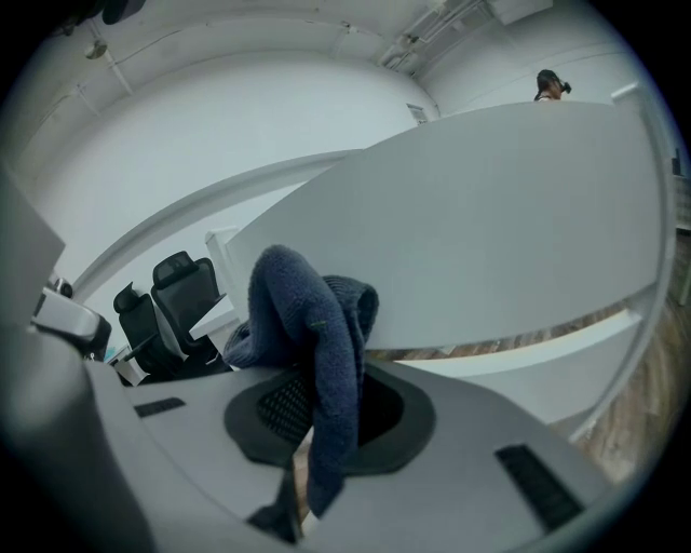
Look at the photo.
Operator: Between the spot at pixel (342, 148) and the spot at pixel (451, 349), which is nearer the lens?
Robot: The spot at pixel (451, 349).
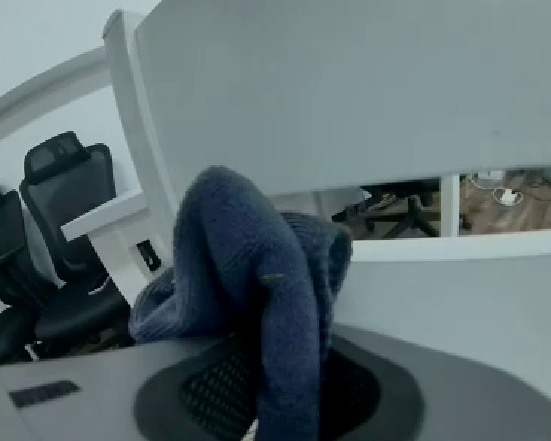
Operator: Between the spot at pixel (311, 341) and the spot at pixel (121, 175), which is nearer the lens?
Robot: The spot at pixel (311, 341).
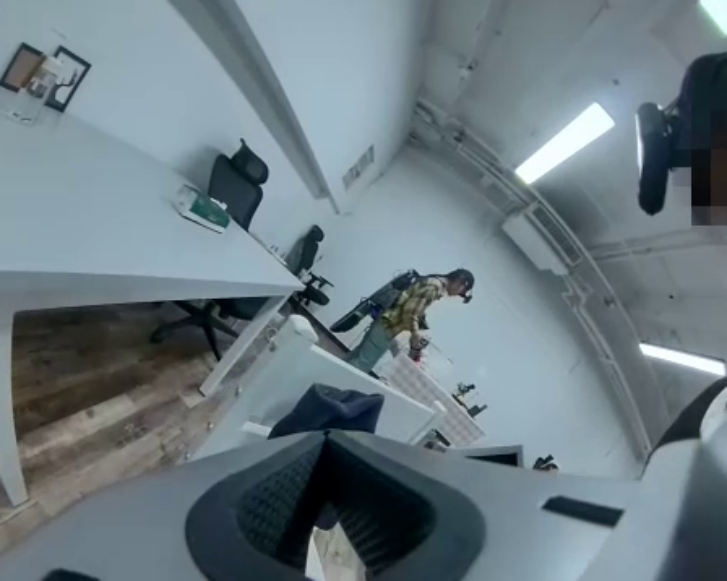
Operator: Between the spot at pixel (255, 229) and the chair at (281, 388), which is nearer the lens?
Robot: The chair at (281, 388).
